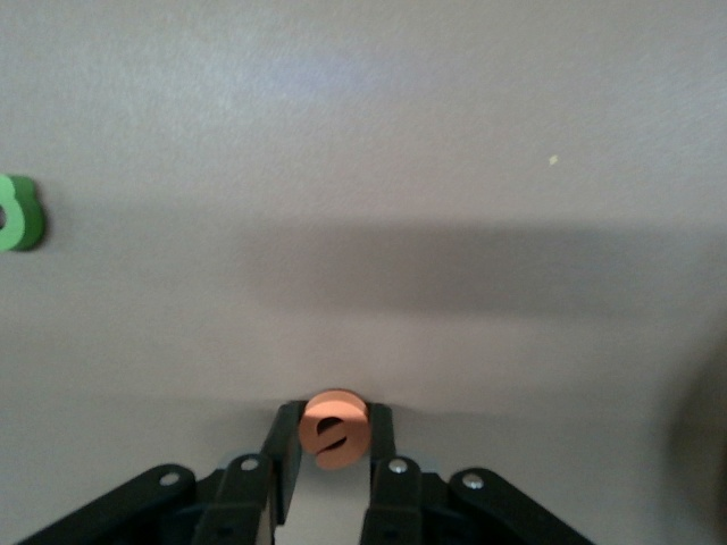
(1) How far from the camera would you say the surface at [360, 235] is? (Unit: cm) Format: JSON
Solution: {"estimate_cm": 14.5}
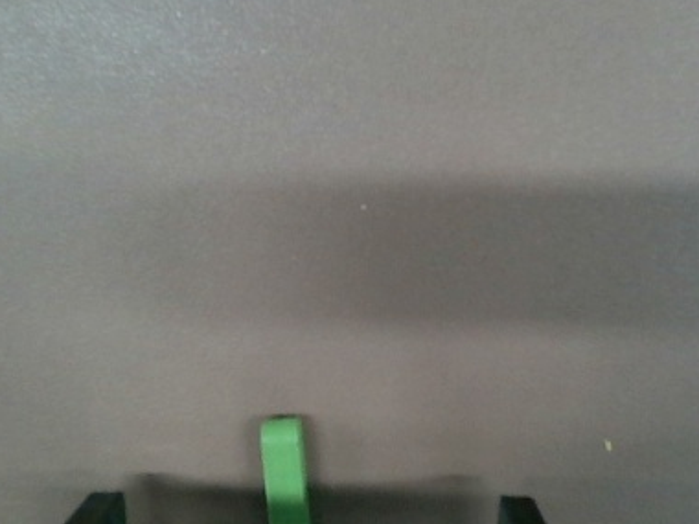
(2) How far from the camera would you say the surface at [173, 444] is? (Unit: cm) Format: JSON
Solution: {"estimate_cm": 15.8}
